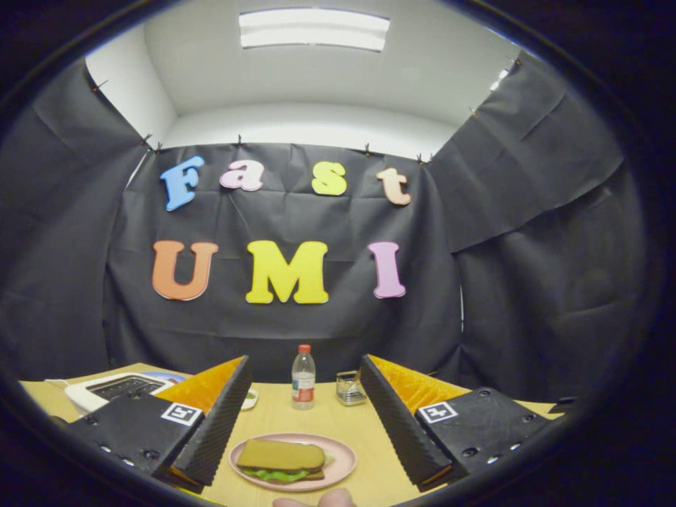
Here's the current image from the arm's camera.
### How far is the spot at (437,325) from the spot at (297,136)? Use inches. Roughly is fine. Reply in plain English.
Best guess: 62 inches.

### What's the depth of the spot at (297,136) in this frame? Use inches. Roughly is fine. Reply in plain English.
The spot at (297,136) sits about 53 inches away.

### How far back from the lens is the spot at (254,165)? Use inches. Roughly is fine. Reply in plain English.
That's 42 inches.

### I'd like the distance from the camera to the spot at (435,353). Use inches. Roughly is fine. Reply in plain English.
The spot at (435,353) sits about 37 inches away.

